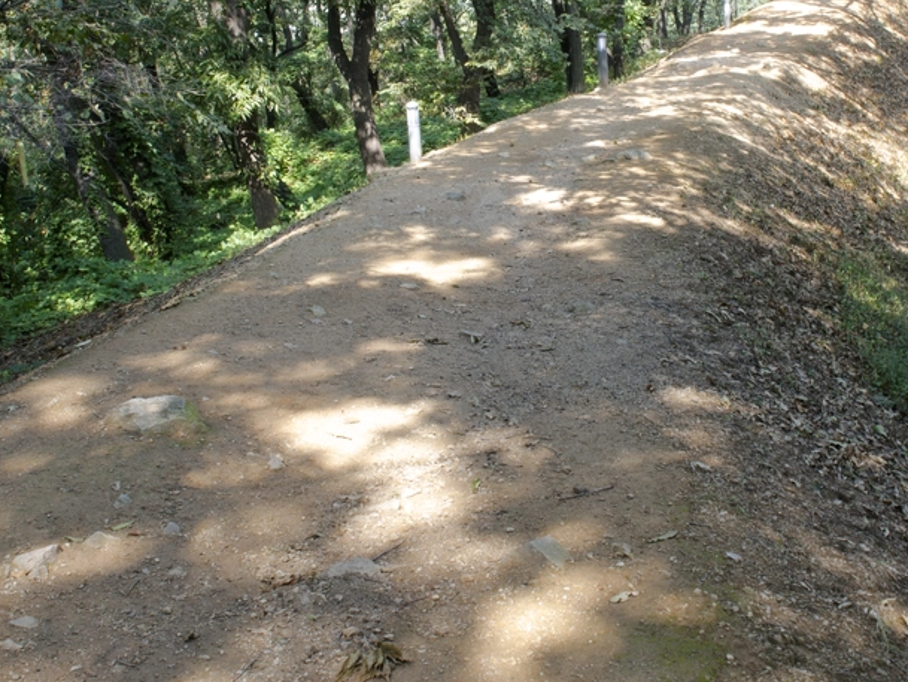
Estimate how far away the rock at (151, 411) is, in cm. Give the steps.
Opposite edges: (105, 418), (187, 409)
True size: about 38.6 cm
Size in the image = sqrt((187 - 105)^2 + (418 - 409)^2) = 82 px
Focal length: about 1190 px
Depth = focal length * true size / size in the image = 1190 * 38.6 / 82 = 560.2 cm
